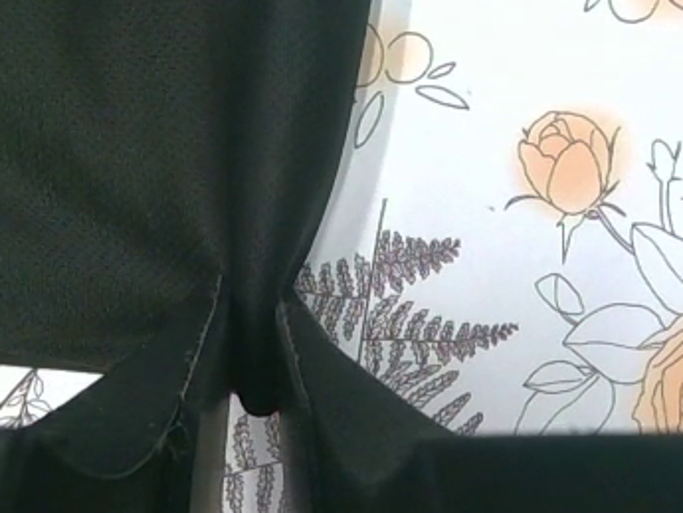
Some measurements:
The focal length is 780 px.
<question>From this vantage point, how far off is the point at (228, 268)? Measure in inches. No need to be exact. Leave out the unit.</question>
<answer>6</answer>
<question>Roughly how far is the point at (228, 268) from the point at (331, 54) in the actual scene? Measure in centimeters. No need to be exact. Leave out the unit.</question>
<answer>4</answer>
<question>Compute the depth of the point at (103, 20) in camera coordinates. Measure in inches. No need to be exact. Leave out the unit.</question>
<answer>6</answer>
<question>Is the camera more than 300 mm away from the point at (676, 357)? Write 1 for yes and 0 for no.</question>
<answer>0</answer>
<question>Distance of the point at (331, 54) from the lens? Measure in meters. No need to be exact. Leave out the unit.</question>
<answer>0.14</answer>
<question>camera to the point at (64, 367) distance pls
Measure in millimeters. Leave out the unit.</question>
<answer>156</answer>
